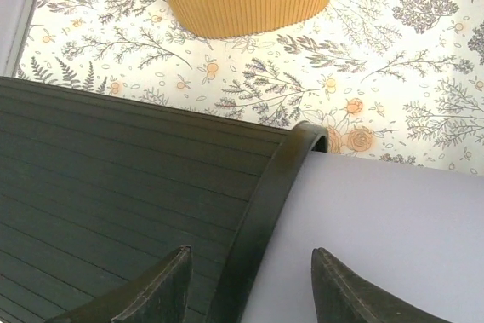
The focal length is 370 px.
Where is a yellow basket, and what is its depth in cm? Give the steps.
Location: (217, 19)
Edge pixels: (177, 19), (306, 19)
Apparent span = 306 - 177 = 129 px
Physical span ≈ 15.1 cm
Distance = focal length × physical span / apparent span = 370 × 15.1 / 129 = 43.3 cm
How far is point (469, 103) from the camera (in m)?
0.413
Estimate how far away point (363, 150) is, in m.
0.414
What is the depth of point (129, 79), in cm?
43.0
